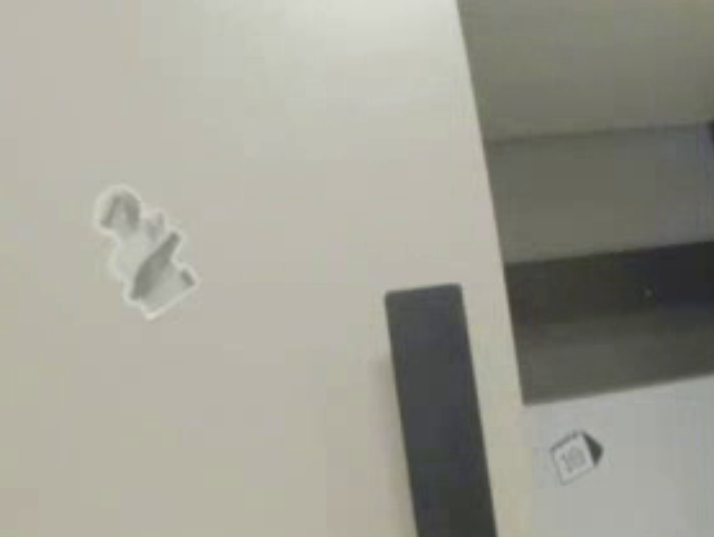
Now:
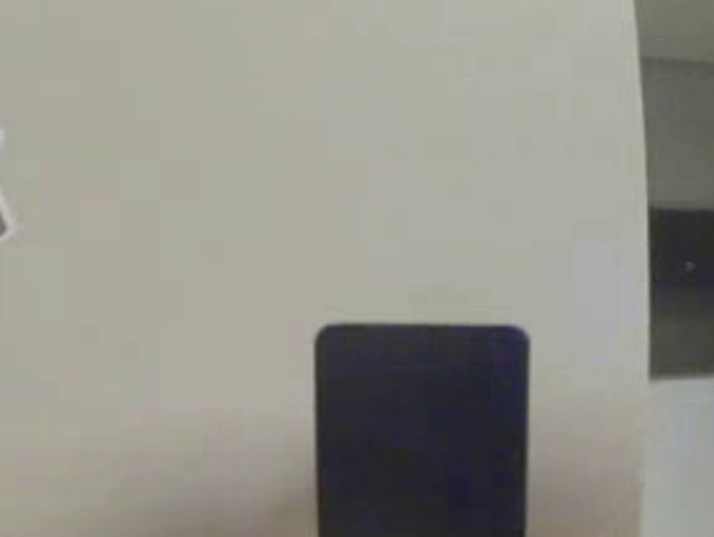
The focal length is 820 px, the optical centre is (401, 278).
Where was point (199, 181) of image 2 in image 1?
[302, 238]
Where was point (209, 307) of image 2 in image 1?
[314, 293]
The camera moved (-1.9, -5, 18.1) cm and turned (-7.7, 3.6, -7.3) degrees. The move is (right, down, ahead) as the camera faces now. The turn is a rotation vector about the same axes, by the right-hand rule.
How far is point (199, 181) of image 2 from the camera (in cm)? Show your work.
In image 1: (302, 238)
Lens distortion: too large to triangulate
Estimated depth ≈ 15.0 cm
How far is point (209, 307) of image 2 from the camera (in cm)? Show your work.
In image 1: (314, 293)
Lens distortion: small
Without the rotation = (314, 293) rotated by (7.7, -3.6, 7.3) degrees = (267, 168)
Disparity in y = 168 − 307 = -139 px
Pixels from centre = 168 − 278 = -110 px
Depth = (focal length × move down − pixels from centre × move ahead) / disparity = (820 × (-5) − (-110) × 18.1) / (-139) = (-4100 − (-1991)) / (-139) = -2109 / (-139) = 15.2 cm
